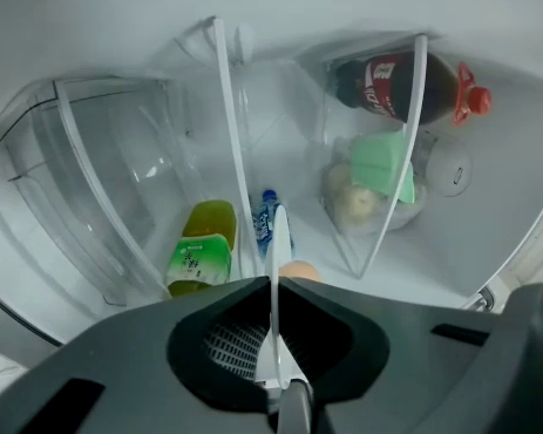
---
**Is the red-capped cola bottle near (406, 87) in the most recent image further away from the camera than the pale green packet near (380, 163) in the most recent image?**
No

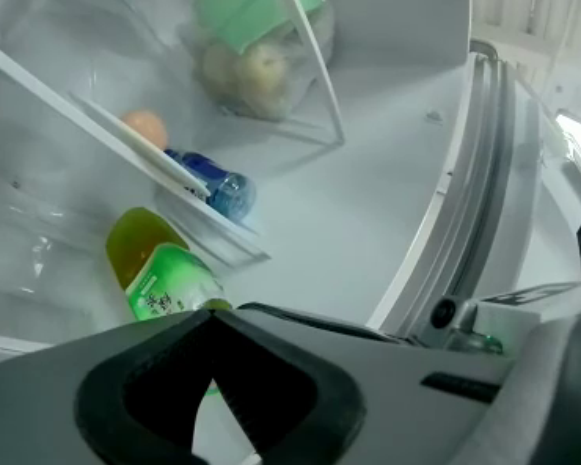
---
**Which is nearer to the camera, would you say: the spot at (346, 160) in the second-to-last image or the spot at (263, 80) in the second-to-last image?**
spot at (263, 80) in the second-to-last image

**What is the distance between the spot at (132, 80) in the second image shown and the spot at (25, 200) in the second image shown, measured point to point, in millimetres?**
268

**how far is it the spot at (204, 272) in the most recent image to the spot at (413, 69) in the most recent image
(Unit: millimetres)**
440

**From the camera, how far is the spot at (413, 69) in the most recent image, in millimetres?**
338

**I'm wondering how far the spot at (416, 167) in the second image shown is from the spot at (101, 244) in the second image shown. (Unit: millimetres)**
522

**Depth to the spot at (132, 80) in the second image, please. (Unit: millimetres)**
275

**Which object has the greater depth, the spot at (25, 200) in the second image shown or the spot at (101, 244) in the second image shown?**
spot at (101, 244) in the second image shown

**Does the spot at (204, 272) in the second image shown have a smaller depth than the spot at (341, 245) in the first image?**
Yes

